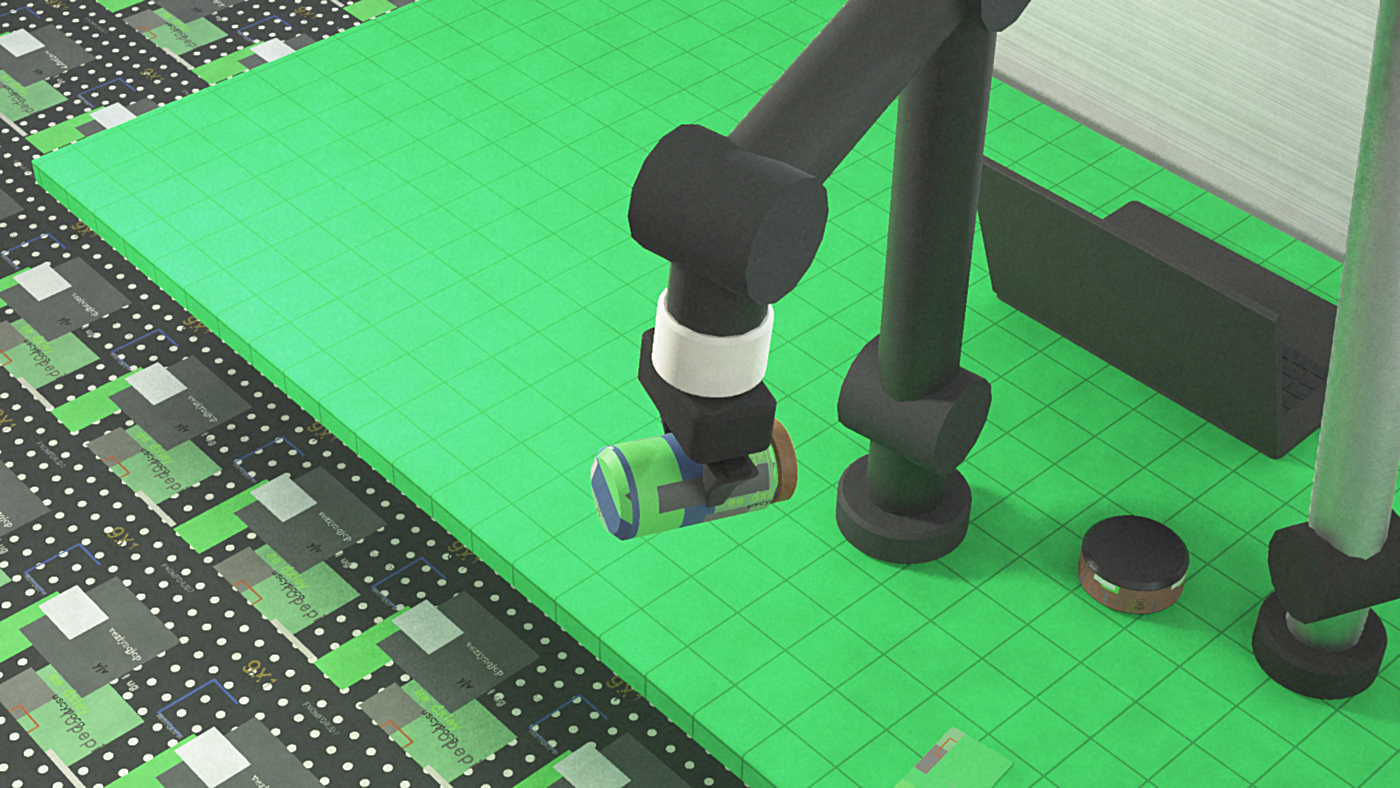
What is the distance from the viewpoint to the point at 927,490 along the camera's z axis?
67.23 inches

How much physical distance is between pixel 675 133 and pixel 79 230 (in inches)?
79.63

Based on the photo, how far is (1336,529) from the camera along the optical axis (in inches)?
61.04

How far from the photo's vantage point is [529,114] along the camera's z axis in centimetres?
222.3

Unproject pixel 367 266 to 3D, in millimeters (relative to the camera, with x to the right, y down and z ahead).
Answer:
(-314, -120, 2019)

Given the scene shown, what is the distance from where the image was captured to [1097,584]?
1.686 m

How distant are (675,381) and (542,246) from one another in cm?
72.6

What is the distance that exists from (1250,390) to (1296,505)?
10.6cm

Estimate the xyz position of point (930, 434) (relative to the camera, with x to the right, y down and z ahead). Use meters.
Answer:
(0.176, 0.031, 1.634)

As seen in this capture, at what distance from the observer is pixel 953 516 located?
1722 millimetres

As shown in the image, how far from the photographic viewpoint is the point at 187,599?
255.2cm

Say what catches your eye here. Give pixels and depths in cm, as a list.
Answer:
- can (1133, 564): 168.4 cm

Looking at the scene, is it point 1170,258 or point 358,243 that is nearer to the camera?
point 1170,258

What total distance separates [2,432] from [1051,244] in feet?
5.028

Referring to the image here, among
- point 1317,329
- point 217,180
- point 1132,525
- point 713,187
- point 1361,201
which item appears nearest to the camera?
point 713,187

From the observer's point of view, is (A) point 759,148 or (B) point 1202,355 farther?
(B) point 1202,355

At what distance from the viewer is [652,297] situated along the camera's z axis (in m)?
1.991

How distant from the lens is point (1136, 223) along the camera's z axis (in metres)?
2.074
